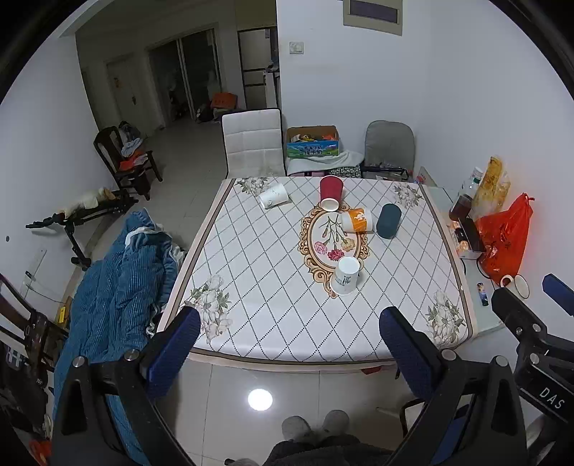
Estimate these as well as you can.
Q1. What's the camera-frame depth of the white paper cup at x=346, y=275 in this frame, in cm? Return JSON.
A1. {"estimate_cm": 52.2}

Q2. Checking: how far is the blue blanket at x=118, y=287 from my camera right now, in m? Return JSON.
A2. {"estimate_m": 0.877}

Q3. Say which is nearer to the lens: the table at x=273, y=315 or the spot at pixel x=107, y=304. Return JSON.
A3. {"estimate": "table at x=273, y=315"}

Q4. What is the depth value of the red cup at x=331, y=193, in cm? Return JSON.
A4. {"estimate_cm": 77.8}

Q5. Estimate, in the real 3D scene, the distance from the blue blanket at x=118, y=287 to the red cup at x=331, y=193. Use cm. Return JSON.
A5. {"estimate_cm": 113.0}

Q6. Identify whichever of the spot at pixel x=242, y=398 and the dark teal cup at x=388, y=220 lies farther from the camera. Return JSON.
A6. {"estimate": "spot at pixel x=242, y=398"}

